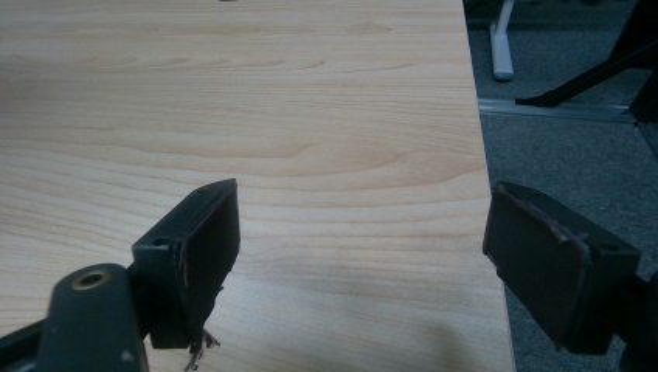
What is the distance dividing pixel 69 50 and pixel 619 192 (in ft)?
3.89

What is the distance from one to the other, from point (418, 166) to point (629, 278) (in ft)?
0.36

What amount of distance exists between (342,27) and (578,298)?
0.942 ft

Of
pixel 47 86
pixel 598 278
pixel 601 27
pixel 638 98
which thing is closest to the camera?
pixel 598 278

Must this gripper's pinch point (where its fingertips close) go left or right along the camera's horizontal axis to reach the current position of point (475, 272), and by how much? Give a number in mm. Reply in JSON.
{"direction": "right", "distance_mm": 48}

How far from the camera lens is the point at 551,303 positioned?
0.07m

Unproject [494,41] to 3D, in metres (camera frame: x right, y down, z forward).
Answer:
(0.728, -0.635, 1.471)

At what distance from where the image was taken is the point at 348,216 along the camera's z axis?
154mm

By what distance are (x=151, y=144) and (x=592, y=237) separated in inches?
8.35

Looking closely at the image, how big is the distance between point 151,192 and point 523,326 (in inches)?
30.86

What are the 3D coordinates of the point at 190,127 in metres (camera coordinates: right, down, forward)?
(-0.087, -0.036, 0.212)

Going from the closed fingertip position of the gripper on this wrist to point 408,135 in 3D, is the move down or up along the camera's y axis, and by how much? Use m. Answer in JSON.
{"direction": "up", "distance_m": 0.035}

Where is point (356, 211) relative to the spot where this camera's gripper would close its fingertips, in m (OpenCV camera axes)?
(0.004, 0.005, 0.042)

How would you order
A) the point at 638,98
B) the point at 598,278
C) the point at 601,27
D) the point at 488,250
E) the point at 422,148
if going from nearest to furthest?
1. the point at 598,278
2. the point at 488,250
3. the point at 422,148
4. the point at 638,98
5. the point at 601,27

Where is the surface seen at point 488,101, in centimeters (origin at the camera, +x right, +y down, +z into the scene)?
(58.0, -30.6, 122.0)

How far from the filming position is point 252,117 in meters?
0.21

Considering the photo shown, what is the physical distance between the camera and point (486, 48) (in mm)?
1491

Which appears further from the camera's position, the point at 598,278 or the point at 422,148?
the point at 422,148

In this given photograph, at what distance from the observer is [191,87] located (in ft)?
0.81

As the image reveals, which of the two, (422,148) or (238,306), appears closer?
(238,306)

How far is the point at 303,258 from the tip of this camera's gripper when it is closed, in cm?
4.1

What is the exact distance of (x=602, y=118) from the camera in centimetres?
110.0

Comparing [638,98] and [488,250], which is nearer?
[488,250]

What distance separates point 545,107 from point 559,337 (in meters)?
1.34

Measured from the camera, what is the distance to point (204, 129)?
0.21 meters

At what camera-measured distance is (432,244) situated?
140 millimetres

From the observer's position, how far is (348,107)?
21.2 cm
